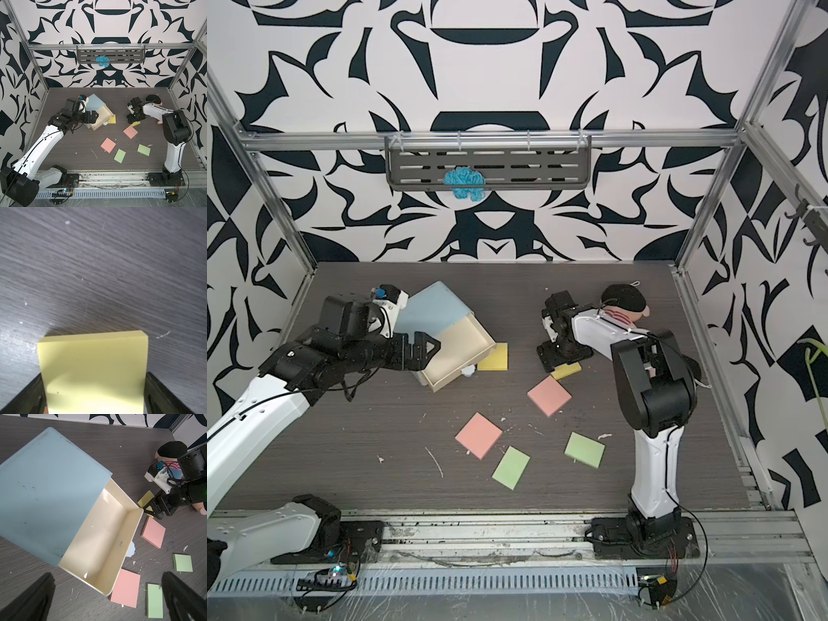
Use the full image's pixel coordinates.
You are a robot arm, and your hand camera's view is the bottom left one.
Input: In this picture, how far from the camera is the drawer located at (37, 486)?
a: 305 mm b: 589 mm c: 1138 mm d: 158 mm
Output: d
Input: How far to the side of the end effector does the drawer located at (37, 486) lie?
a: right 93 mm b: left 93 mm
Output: b
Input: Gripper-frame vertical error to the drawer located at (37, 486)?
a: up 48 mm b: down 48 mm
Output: a
